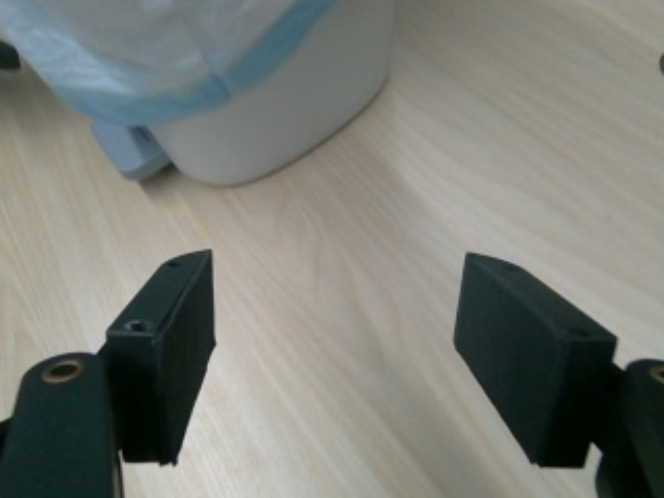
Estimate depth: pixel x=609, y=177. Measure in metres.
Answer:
0.271 metres
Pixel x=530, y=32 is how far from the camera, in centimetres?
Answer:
33.6 centimetres
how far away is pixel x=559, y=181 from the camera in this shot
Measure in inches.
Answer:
10.8 inches
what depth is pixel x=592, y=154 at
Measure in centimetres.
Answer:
28.0 centimetres
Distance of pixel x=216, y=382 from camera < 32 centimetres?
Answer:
Yes
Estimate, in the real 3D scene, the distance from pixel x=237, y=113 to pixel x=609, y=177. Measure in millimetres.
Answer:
213 millimetres
